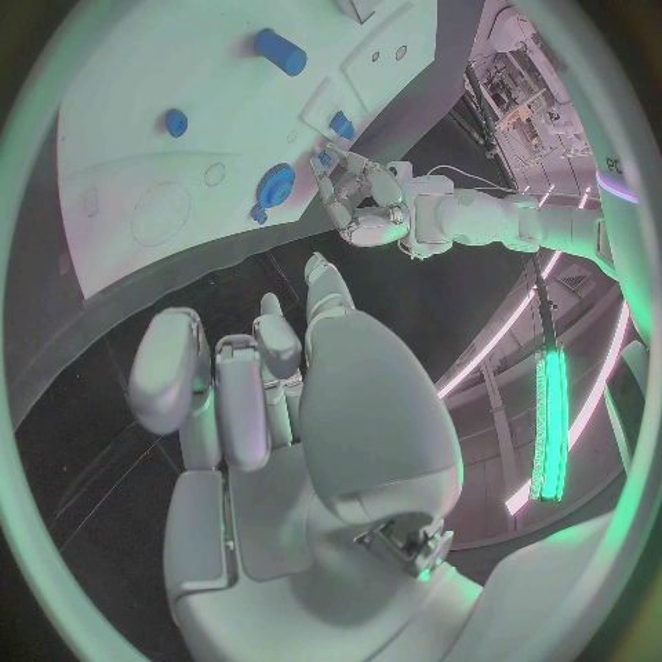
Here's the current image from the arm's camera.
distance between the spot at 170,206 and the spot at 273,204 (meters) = 0.145
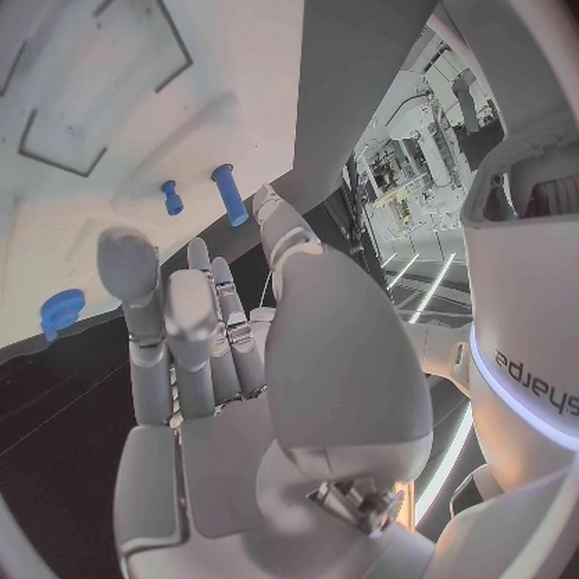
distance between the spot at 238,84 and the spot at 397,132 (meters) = 2.794
